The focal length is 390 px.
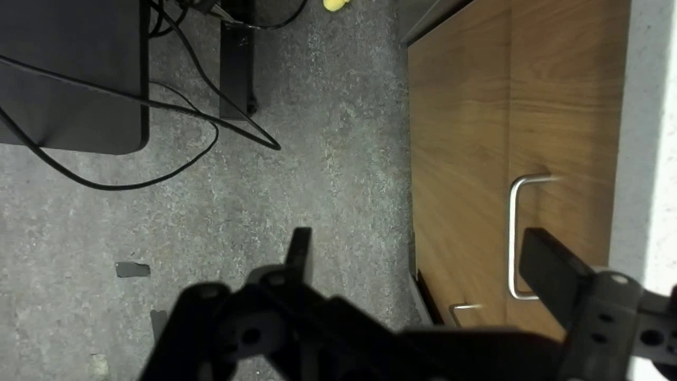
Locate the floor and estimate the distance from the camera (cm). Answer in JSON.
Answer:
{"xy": [339, 159], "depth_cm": 99.5}

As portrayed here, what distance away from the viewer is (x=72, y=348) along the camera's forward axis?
3.764ft

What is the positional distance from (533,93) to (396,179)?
27.08 inches

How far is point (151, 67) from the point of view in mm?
948

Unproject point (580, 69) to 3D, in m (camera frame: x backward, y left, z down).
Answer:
(-0.264, -0.163, -0.083)

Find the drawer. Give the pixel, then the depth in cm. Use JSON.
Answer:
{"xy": [571, 121], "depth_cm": 27.7}

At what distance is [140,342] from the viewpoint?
1.14 m

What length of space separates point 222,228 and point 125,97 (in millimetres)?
778

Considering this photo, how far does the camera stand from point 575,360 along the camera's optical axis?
2.97 inches

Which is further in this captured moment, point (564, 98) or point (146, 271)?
point (146, 271)

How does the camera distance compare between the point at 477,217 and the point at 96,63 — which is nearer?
the point at 96,63

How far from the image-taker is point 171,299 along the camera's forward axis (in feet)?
3.61

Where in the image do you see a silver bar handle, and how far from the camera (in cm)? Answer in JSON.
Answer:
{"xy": [512, 238], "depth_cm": 35.7}

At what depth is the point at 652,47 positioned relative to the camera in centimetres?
20.4

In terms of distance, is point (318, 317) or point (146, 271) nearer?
point (318, 317)

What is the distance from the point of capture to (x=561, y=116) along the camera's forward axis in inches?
11.32

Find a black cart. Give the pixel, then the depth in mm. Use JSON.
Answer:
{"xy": [68, 106], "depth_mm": 301}

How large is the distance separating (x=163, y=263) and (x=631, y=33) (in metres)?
1.11

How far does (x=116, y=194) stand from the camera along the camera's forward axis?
1.02 meters

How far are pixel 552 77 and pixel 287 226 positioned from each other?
822 mm

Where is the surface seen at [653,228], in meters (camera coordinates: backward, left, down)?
(-0.210, -0.170, 0.020)
